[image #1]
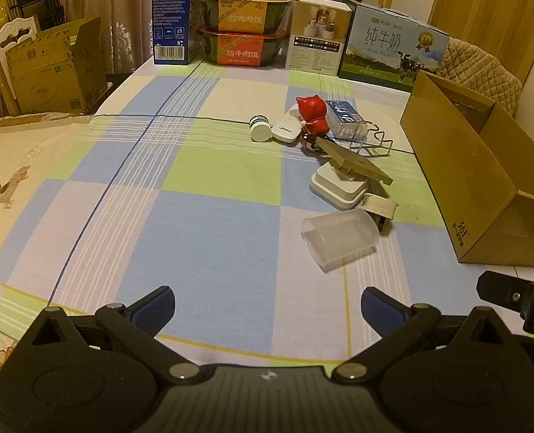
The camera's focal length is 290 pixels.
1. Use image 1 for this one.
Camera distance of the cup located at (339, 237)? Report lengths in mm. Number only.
271
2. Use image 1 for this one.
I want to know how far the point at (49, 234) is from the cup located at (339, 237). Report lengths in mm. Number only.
317
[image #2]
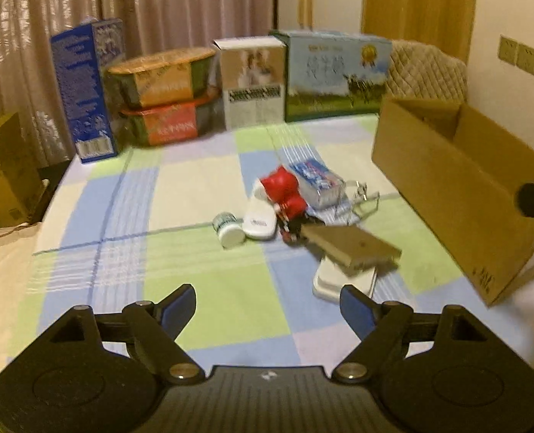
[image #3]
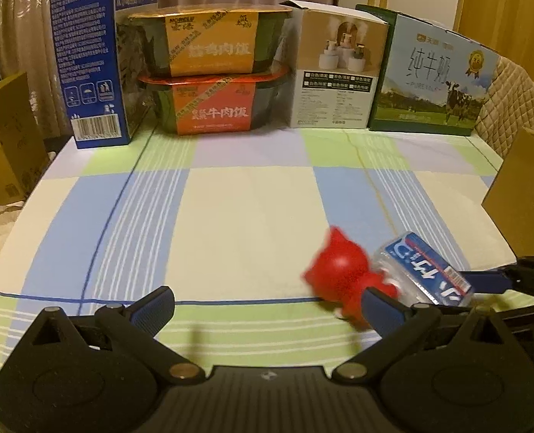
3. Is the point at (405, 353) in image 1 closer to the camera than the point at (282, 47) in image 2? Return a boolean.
true
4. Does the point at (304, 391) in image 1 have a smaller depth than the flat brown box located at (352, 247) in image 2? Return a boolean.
true
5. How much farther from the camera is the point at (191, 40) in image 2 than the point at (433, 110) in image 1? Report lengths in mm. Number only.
806
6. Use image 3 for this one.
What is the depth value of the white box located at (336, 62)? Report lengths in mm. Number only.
333
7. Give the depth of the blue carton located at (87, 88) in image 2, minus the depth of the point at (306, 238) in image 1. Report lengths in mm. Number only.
108
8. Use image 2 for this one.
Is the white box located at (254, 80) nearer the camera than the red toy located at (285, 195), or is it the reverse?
red toy
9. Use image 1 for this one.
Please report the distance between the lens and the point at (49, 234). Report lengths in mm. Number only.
257
